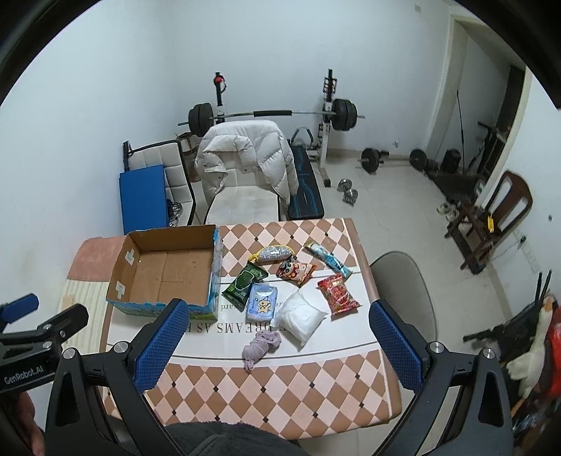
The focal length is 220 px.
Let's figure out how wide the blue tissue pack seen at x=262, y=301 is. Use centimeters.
7.4 cm
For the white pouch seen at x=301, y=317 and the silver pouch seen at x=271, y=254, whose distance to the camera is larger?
the silver pouch
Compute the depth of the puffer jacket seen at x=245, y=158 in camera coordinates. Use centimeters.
121.1 cm
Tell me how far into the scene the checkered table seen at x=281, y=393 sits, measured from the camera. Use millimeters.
425 mm
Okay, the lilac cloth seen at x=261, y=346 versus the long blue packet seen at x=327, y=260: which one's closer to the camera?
the lilac cloth
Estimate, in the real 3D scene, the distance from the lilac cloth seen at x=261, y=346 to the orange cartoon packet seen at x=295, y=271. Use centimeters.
22.6 cm
